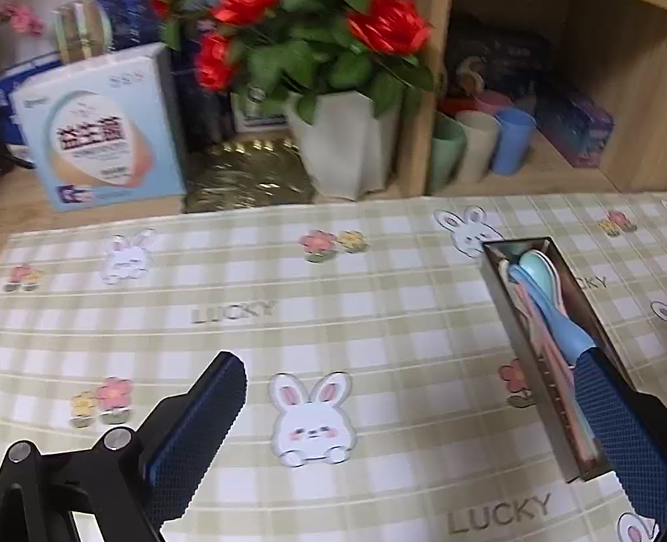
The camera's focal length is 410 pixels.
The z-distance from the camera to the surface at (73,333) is 16 in.
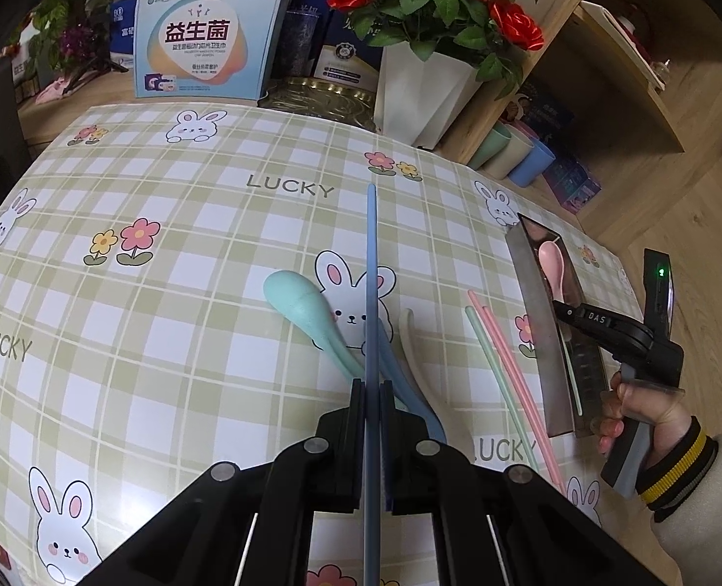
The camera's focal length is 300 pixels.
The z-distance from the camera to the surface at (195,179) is 11 in.
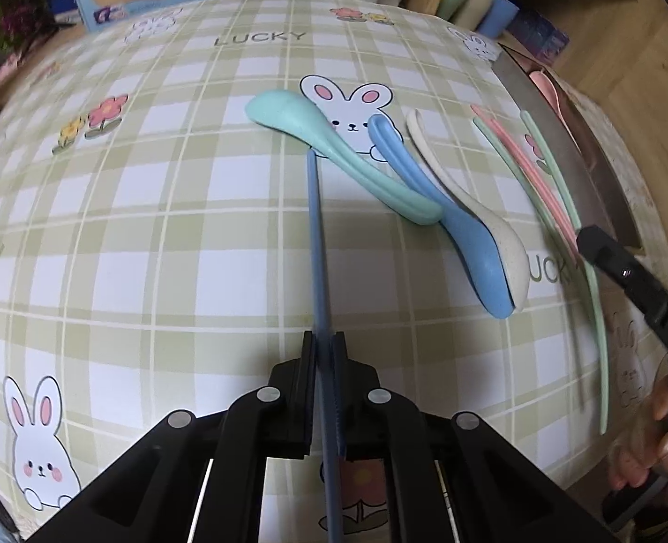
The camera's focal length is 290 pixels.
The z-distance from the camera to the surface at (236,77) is 7 in.
